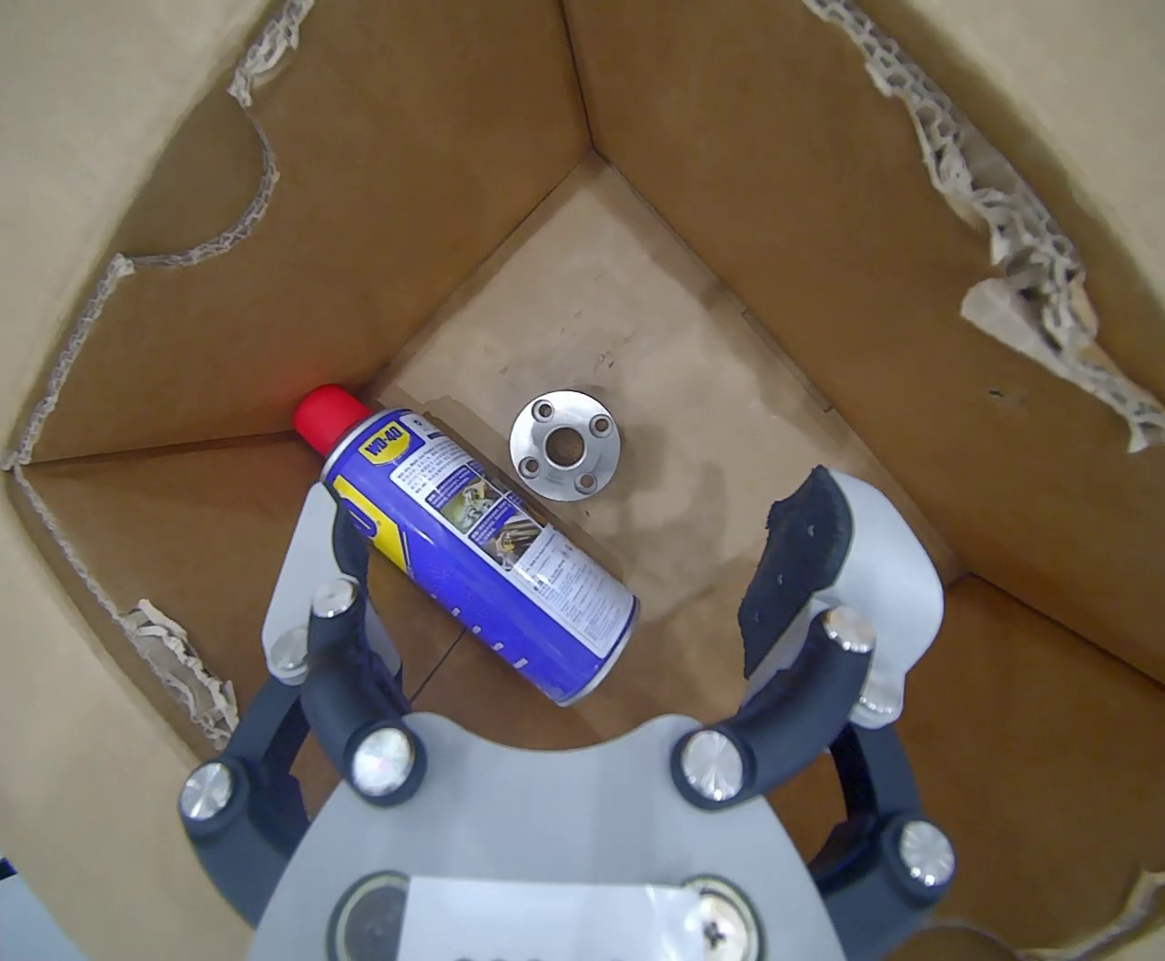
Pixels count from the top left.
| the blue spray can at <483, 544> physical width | 61 millimeters |
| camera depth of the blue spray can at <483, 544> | 192 millimeters |
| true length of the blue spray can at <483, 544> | 157 millimeters |
